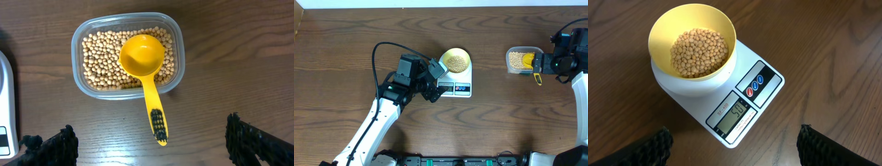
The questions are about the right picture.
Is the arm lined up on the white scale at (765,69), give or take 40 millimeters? Nope.
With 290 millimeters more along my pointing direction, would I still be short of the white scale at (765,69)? Nope.
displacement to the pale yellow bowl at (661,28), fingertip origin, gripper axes Left 109 millimeters, up 49 millimeters, forward 158 millimeters.
